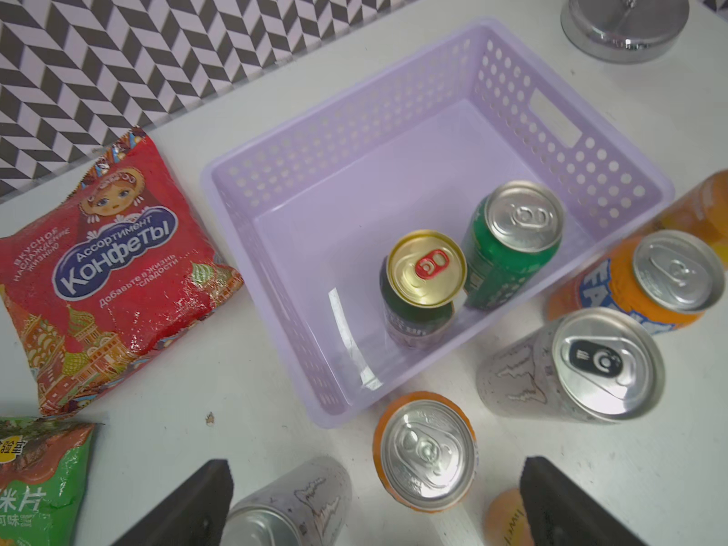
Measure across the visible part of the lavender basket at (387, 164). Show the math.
Real size ≈ 35.2 cm
Edges: (257, 306), (576, 93)
Apparent size = √((576 - 257)² + (306 - 93)²) = 384 px
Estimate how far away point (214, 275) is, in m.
0.30
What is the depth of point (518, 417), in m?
0.24
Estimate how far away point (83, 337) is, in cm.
28.4
